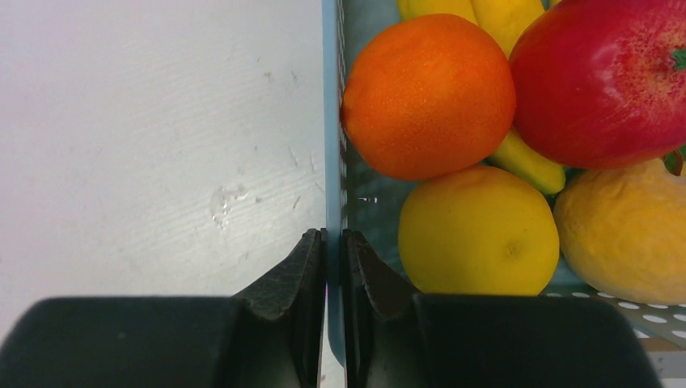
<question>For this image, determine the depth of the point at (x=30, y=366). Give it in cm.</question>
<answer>3.0 cm</answer>
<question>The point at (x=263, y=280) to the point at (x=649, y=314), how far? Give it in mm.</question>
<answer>199 mm</answer>
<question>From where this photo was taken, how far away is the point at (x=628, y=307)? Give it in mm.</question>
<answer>181 mm</answer>
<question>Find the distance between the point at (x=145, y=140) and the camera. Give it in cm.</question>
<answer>22.6 cm</answer>
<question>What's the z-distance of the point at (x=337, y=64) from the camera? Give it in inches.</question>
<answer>5.5 in</answer>
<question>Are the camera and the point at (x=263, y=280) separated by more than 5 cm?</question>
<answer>yes</answer>
